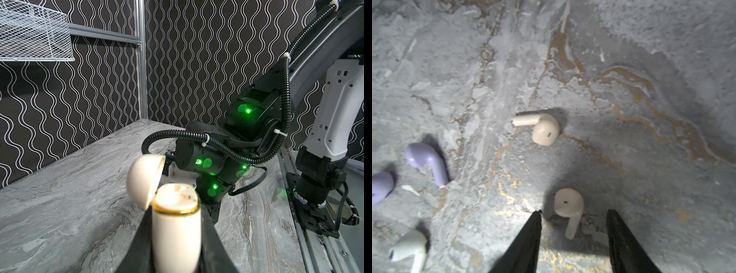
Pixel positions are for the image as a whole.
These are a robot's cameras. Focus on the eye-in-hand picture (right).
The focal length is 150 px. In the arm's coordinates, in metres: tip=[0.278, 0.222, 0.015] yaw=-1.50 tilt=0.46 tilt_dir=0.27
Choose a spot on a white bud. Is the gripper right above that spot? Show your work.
White bud: at (410, 245)
Spot straight below the gripper: (572, 219)
Gap right in the picture ≈ -0.108 m
Gap up in the picture ≈ -0.019 m
Picture right, in the arm's axes = (cos(yaw), sin(yaw)) = (cos(-1.50), sin(-1.50)) = (0.071, -0.997)
Picture up, in the arm's axes = (-sin(yaw), cos(yaw)) = (0.997, 0.071)
Move = gap right × picture right + gap up × picture up = -0.108 × (0.071, -0.997) + (-0.019) × (0.997, 0.071) = (-0.027, 0.106) m
New position = tip + move = (0.278, 0.222) + (-0.027, 0.106) = (0.251, 0.328) m
Distance to move = √((-0.027)² + 0.106²) = 0.109 m
Lined up (within 0.02 m)? 0.109 ≥ 0.02, so no
